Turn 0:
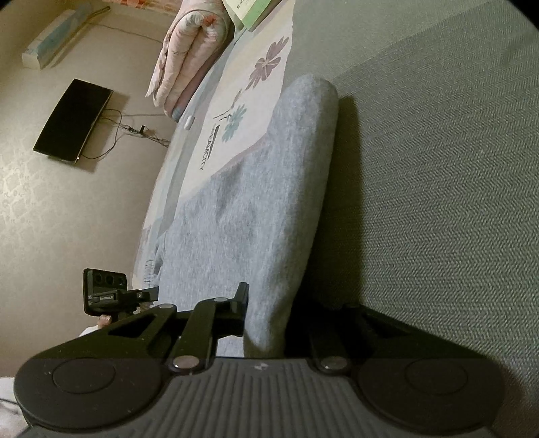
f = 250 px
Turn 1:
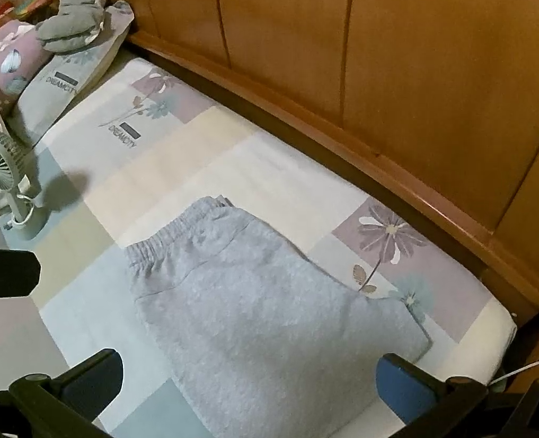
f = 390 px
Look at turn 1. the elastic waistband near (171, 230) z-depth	56.8 centimetres
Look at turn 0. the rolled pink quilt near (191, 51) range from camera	85.4 centimetres
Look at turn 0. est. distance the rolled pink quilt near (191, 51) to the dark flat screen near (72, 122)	134.7 centimetres
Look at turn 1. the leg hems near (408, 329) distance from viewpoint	46.1 centimetres
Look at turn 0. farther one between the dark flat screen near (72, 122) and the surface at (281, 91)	the dark flat screen near (72, 122)
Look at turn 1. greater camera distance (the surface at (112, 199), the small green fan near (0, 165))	the surface at (112, 199)
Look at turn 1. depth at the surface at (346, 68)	49.8 centimetres
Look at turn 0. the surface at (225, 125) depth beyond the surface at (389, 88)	27.9 centimetres
